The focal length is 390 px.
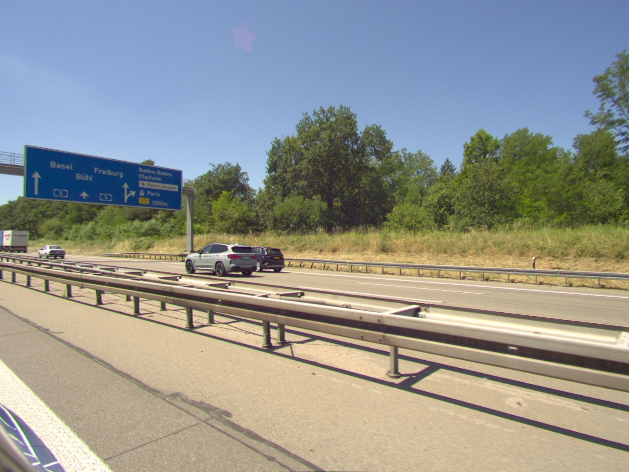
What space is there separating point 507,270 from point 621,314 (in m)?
10.9

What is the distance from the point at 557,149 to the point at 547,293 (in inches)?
1497

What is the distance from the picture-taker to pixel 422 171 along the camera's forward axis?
50.8 metres

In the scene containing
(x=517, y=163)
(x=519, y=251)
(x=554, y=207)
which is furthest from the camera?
(x=517, y=163)

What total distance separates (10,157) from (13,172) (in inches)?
64.6

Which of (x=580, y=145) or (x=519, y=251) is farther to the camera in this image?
(x=580, y=145)

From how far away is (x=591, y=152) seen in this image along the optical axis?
43.0m

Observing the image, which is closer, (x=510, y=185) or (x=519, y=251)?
(x=519, y=251)

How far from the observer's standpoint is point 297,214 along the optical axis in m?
39.7

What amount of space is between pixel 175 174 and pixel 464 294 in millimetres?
38551

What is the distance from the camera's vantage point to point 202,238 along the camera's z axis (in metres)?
53.7

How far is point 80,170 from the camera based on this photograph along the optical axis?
124 ft

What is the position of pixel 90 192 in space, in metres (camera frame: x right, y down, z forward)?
(-21.37, -4.09, 38.35)

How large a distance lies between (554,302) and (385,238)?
61.5 ft

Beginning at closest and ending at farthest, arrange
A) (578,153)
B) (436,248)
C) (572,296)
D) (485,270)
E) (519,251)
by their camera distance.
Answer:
(572,296) → (485,270) → (519,251) → (436,248) → (578,153)

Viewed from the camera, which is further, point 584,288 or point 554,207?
point 554,207

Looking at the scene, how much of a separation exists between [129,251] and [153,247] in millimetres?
6650

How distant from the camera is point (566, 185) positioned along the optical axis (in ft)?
102

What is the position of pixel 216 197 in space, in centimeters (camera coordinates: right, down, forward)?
(-1745, -665, 7056)

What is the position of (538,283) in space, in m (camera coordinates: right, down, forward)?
(11.30, 2.32, 19.35)

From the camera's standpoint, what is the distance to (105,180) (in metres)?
39.4

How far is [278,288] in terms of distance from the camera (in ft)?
48.4

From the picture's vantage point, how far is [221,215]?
6108 cm
